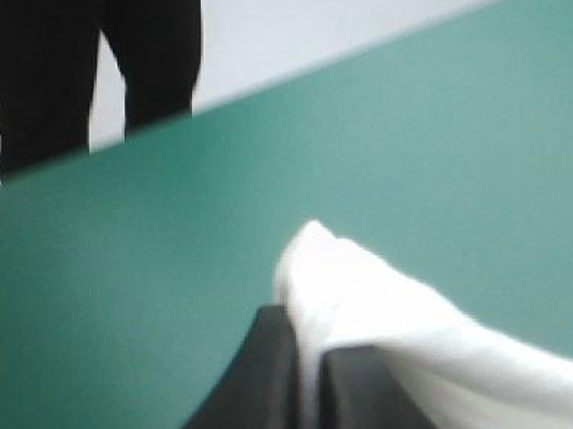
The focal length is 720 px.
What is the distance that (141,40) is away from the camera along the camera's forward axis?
4.002 ft

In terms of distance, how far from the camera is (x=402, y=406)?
3.40 inches

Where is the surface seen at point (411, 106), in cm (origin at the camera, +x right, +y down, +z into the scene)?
(12.7, -11.1, 72.9)

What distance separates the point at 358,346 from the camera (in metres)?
0.101

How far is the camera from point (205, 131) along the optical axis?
73.4 centimetres

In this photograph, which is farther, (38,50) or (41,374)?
(38,50)

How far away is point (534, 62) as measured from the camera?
2.484ft

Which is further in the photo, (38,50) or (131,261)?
(38,50)

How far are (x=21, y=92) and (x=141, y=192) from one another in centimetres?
54.1

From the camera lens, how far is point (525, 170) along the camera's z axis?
0.660 m

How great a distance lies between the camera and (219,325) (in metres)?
0.580

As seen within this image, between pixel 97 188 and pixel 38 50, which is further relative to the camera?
pixel 38 50

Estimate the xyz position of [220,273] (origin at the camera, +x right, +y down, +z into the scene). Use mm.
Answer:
(-55, 49, 614)

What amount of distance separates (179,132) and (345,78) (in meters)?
0.185

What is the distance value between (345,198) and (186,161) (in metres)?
0.163

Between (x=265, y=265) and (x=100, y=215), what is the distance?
16.8 cm

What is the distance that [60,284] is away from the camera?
0.621 metres
